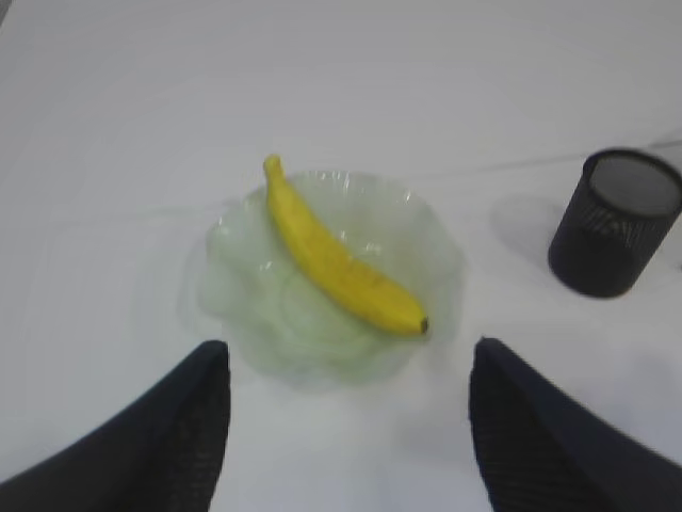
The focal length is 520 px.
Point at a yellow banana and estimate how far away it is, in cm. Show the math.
Location: (336, 261)
Edge pixels: (267, 190), (407, 334)
Span in the image = sqrt((407 - 267)^2 + (334 - 190)^2) = 201 px
True span ≈ 18.0 cm
Depth = focal length * true span / span in the image = 520 * 18.0 / 201 = 46.6 cm
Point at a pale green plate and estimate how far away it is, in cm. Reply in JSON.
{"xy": [240, 289], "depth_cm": 45.4}
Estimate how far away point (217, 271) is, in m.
0.441
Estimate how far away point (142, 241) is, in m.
0.523
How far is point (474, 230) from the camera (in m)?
0.533
